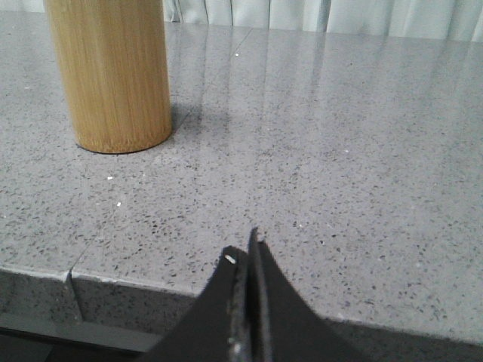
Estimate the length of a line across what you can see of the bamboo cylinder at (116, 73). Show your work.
True size ≈ 7.6 cm
Edge pixels: (61, 78), (166, 69)
Apparent size = √((166 - 61)² + (78 - 69)²) = 105 px
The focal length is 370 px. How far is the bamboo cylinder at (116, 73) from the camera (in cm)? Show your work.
Depth = focal length · true size / apparent size = 370 · 7.6 / 105 = 26.8 cm
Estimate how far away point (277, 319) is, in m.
0.07
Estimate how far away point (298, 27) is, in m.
0.71
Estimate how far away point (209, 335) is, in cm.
6.9
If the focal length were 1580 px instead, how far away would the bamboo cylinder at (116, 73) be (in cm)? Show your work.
Depth = focal length · true size / apparent size = 1580 · 7.6 / 105 = 114.4 cm
